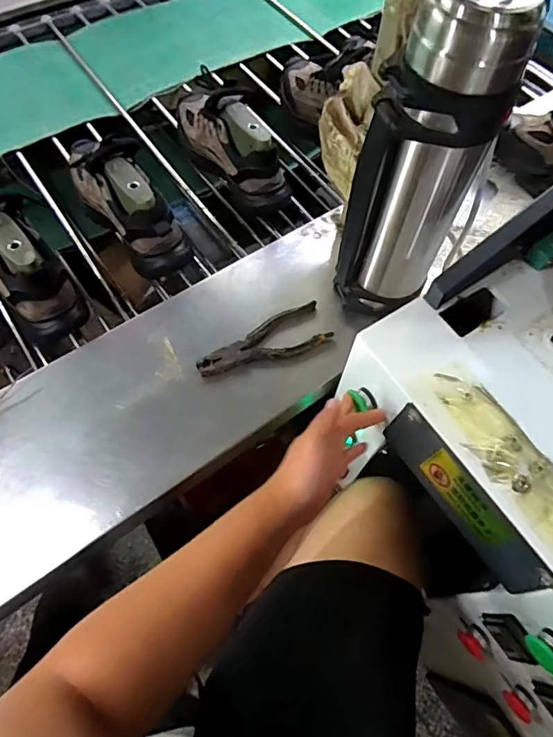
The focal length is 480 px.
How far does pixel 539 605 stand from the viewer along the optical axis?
0.484 m

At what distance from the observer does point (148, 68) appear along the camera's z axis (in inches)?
40.76

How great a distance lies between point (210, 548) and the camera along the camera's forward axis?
0.418 meters

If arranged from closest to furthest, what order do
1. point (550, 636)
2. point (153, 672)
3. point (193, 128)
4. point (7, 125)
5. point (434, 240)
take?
point (153, 672), point (550, 636), point (434, 240), point (193, 128), point (7, 125)

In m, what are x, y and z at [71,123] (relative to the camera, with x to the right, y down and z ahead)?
(-0.405, -0.491, 0.953)

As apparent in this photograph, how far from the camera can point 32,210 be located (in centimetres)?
108.7

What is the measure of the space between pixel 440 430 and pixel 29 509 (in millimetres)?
472

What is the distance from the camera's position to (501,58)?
0.388 m

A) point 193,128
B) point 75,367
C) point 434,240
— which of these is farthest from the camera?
point 193,128

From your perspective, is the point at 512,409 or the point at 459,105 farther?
the point at 512,409

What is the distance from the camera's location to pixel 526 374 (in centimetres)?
50.8

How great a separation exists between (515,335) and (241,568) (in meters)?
0.379

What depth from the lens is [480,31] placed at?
1.226 feet

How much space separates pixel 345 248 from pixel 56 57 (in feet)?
3.076

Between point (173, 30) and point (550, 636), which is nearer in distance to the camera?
point (550, 636)

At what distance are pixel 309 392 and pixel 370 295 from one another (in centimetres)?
17.5

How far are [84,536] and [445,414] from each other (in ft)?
1.389

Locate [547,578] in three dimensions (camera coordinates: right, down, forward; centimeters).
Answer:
(24.6, 18.9, 43.3)

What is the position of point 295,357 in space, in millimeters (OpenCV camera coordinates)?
(28, -17, 664)

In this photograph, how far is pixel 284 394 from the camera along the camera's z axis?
25.38 inches

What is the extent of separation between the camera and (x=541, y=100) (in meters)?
1.016

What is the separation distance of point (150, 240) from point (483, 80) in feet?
1.616

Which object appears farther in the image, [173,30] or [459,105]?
[173,30]
